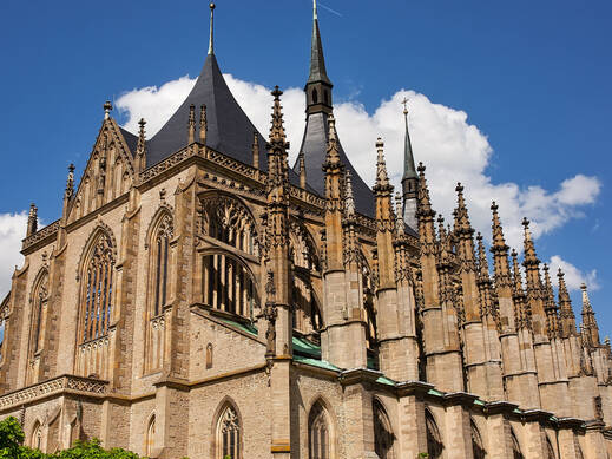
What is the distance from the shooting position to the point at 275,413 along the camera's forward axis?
24.6 m

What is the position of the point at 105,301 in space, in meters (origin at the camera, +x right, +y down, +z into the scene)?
(-9.59, 3.44, 35.43)

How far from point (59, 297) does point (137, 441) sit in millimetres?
10658

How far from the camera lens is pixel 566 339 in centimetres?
5044

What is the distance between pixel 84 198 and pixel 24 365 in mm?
9246

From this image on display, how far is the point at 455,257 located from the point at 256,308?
18246 mm

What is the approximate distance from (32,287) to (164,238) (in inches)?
450

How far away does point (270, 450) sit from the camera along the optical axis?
24672mm

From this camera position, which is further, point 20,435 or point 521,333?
point 521,333

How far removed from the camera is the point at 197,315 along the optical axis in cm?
2968

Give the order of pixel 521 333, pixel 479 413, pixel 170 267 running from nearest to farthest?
pixel 170 267
pixel 479 413
pixel 521 333

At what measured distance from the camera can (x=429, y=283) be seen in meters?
36.2

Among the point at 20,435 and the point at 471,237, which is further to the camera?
the point at 471,237

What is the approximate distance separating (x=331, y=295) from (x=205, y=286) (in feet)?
17.6

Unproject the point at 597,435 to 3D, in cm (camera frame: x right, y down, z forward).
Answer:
(1796, 1275, 4702)

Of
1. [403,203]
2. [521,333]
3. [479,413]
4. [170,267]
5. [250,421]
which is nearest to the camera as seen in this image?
[250,421]

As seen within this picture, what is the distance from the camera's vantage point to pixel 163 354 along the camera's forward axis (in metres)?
30.6

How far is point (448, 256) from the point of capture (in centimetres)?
3952

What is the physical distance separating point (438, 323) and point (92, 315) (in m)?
16.5

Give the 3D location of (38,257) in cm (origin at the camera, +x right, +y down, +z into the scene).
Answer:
(-1495, 157, 4125)

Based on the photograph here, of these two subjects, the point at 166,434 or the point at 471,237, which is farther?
the point at 471,237

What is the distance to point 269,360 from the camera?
25304 mm

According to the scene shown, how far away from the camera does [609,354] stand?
5818 centimetres
